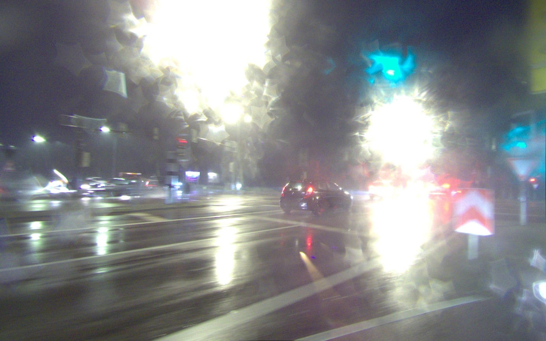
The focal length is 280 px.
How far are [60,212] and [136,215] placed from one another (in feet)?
9.25

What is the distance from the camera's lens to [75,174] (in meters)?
22.2

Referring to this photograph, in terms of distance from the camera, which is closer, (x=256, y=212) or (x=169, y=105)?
(x=256, y=212)

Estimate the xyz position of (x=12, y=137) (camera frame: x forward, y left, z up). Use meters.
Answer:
(19.34, 18.15, 2.32)

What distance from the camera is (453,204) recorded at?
511cm

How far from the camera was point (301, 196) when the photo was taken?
10.7m

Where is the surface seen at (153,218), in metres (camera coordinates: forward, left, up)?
(9.27, 4.03, -1.47)

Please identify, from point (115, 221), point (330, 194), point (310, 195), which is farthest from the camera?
point (330, 194)

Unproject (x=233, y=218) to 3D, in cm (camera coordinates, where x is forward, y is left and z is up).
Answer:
(984, 145, -153)

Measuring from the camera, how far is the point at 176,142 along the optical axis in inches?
563

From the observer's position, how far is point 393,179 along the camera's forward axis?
3995 cm

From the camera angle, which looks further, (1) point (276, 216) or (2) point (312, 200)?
(2) point (312, 200)

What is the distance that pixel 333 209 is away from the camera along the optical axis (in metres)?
12.6

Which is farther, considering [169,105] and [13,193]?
[13,193]

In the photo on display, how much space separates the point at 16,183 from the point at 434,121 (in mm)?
25464

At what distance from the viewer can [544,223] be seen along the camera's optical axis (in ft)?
29.0

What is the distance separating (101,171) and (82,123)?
213 ft

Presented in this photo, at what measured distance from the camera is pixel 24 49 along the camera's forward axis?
123 centimetres

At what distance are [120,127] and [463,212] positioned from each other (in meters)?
27.3

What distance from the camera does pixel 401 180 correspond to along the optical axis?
3859 cm

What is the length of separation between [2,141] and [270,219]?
20974 millimetres

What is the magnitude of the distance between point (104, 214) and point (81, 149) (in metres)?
15.5

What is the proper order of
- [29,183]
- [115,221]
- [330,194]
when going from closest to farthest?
[115,221] < [330,194] < [29,183]
